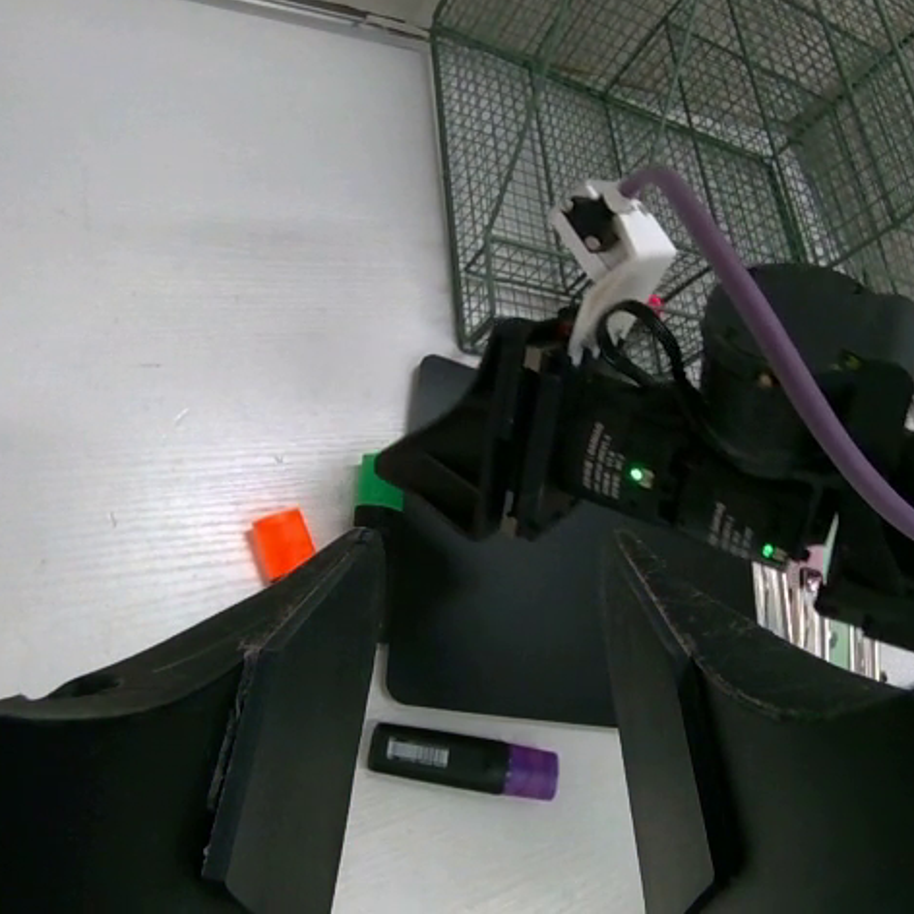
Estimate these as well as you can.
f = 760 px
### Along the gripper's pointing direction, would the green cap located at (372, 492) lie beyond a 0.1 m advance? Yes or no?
Yes

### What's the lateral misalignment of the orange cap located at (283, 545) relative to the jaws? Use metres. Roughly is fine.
0.11 to the left

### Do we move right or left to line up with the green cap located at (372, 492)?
left

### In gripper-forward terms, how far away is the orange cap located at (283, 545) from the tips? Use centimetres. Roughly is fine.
13

